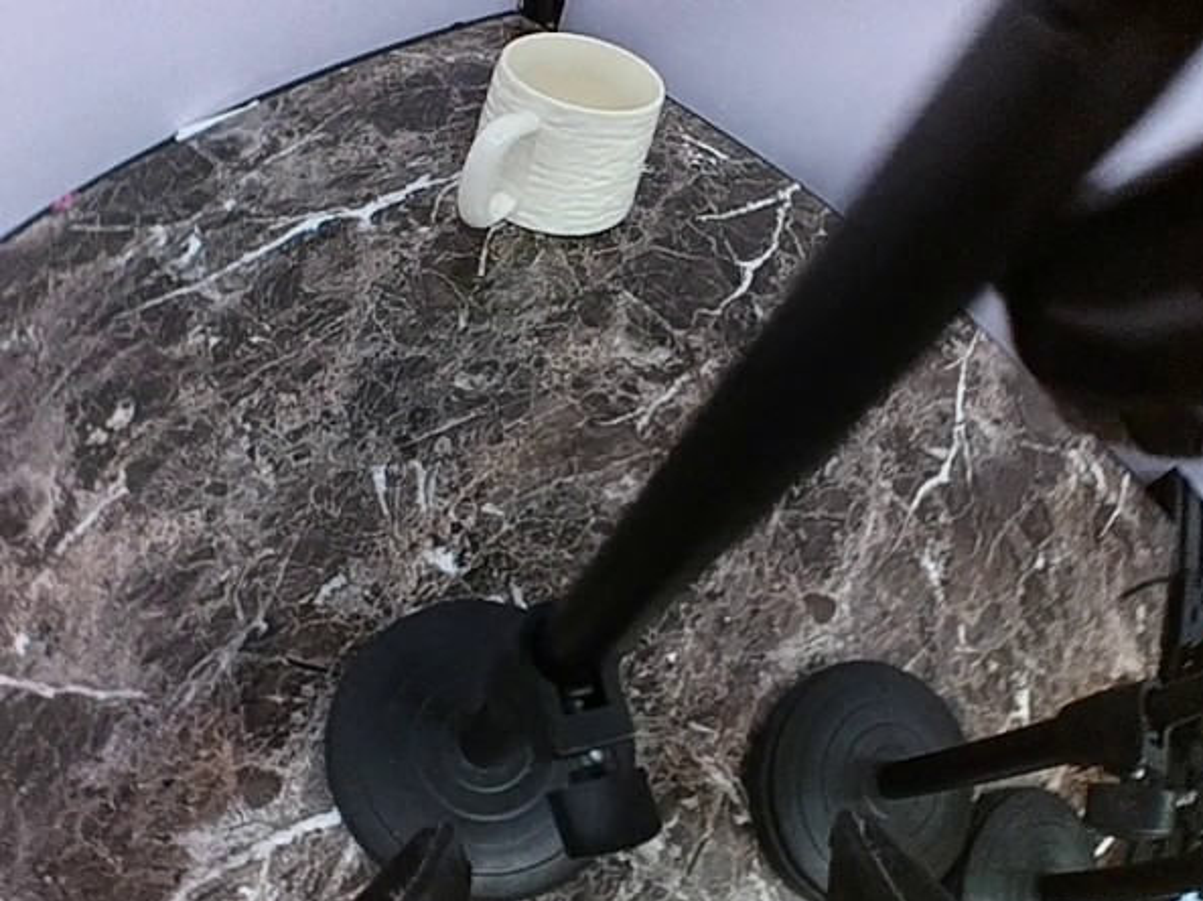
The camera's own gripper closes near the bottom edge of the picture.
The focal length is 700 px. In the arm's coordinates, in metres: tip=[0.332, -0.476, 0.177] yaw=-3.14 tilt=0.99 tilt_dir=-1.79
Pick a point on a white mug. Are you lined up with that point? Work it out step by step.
White mug: at (542, 120)
Going straight down, the gripper lands at: (619, 859)
Gap right in the picture ≈ -0.022 m
Gap up in the picture ≈ 0.314 m
Picture right, in the arm's axes = (cos(yaw), sin(yaw)) = (cos(-3.14), sin(-3.14)) = (-1.000, -0.002)
Picture up, in the arm's axes = (-sin(yaw), cos(yaw)) = (0.002, -1.000)
Move = gap right × picture right + gap up × picture up = -0.022 × (-1.000, -0.002) + 0.314 × (0.002, -1.000) = (0.023, -0.314) m
Goal = tip + move = (0.332, -0.476) + (0.023, -0.314) = (0.355, -0.790) m
Distance to move = √(0.023² + (-0.314)²) = 0.315 m
Lined up (within 0.02 m)? 0.315 ≥ 0.02, so no
